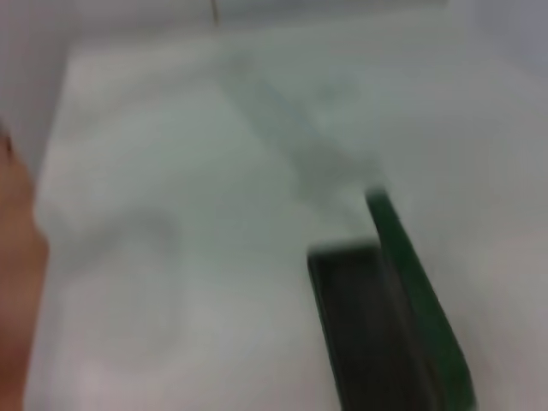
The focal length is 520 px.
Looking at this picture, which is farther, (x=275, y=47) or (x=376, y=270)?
(x=275, y=47)

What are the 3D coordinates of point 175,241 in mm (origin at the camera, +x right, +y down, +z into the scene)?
(-95, 32, 473)

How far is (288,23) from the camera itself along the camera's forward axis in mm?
784

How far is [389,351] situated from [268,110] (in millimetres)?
345

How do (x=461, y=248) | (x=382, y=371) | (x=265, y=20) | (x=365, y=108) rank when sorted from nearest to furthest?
(x=382, y=371) < (x=461, y=248) < (x=365, y=108) < (x=265, y=20)

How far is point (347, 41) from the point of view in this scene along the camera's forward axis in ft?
2.419

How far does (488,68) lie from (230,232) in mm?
423

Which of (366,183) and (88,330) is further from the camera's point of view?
(366,183)

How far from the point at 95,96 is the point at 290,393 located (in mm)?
460

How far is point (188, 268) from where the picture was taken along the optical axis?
45.0 centimetres

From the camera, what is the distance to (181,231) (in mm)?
481

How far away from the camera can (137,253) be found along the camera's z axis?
0.464 metres

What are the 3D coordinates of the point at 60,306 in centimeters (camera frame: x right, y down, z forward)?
(-18.0, 8.2, 42.8)

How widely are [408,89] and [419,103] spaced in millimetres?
32

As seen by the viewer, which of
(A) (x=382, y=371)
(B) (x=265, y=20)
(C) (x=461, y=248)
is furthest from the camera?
(B) (x=265, y=20)

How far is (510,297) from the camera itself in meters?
0.420

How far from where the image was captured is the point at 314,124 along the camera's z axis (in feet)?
1.961

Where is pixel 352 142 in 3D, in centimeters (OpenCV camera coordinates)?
(8.0, -7.1, 57.1)

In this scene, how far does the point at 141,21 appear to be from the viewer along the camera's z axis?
2.614 feet

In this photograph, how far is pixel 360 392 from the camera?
0.353m

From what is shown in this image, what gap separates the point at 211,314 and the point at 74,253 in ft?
0.481

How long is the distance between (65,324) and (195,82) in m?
0.364
